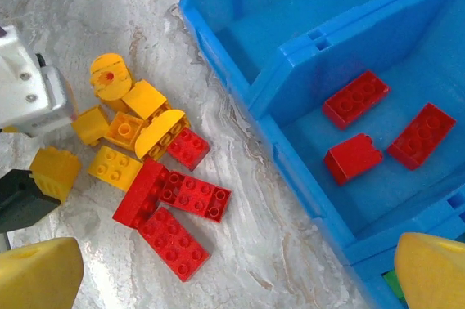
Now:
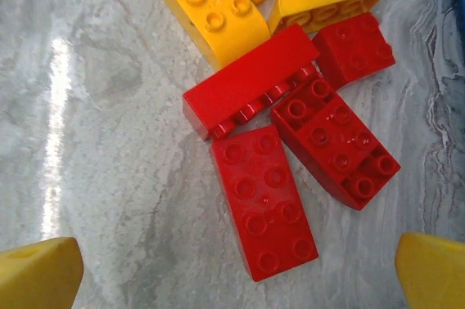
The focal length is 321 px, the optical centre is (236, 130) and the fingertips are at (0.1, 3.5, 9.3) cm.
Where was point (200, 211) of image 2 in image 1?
[152, 265]
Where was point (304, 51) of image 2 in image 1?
[155, 168]
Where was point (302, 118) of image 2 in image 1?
[172, 196]
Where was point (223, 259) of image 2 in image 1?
[173, 281]
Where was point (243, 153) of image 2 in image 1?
[151, 226]
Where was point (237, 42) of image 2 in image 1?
[129, 178]
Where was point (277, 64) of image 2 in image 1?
[146, 181]
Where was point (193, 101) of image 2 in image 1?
[117, 217]
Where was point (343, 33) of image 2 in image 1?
[175, 146]
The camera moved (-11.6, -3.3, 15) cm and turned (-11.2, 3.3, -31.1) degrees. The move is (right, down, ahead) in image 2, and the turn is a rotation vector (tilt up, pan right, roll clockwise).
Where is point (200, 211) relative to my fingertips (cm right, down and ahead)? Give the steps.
Same point in image 1: (152, 265)
Lens distortion: small
Without the rotation = (152, 265) rotated by (11.2, -3.3, 31.1) degrees = (97, 136)
Disparity in x = 97 - 200 = -103 px
Pixels from centre = 97 - 236 = -139 px
Depth = (focal length * move right - pixels from centre * move ahead) / disparity = (321 * (-11.6) - (-139) * 15) / (-103) = (-3723.6 - (-2085)) / (-103) = -1638.6 / (-103) = 15.9 cm
Right of the camera = (x - centre x) * depth / focal length = (200 - 236) * 15.9 / 321 = -1.8 cm
Down from the camera = (y - centre y) * depth / focal length = (211 - 130) * 15.9 / 321 = 4.0 cm
From the fingertips = (right, down, depth) - fingertips = (-1.8, 4.0, 15.9) - (0.1, 3.5, 9.3) = (-1.9, 0.5, 6.6) cm
Would the fingertips close on that exact spot? no
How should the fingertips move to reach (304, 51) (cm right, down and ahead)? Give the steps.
Same point in image 1: (155, 168)
Lens distortion: small
Without the rotation = (155, 168) rotated by (11.2, -3.3, 31.1) degrees = (144, 55)
Disparity in x = 144 - 304 = -160 px
Pixels from centre = 144 - 236 = -92 px
Depth = (focal length * move right - pixels from centre * move ahead) / disparity = (321 * (-11.6) - (-92) * 15) / (-160) = (-3723.6 - (-1380)) / (-160) = -2343.6 / (-160) = 14.6 cm
Right of the camera = (x - centre x) * depth / focal length = (304 - 236) * 14.6 / 321 = 3.1 cm
Down from the camera = (y - centre y) * depth / focal length = (51 - 130) * 14.6 / 321 = -3.6 cm
From the fingertips = (right, down, depth) - fingertips = (3.1, -3.6, 14.6) - (0.1, 3.5, 9.3) = (3.0, -7.1, 5.3) cm
Would the fingertips close on that exact spot? no
